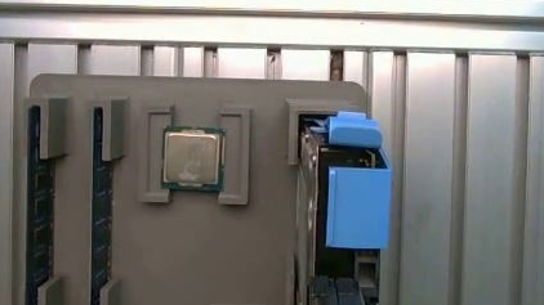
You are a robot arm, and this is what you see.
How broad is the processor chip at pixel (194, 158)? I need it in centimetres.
3.6
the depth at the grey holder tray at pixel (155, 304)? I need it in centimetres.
31.6
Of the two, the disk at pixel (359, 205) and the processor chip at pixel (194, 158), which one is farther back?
processor chip
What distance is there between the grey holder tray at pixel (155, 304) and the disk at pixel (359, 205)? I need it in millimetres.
210
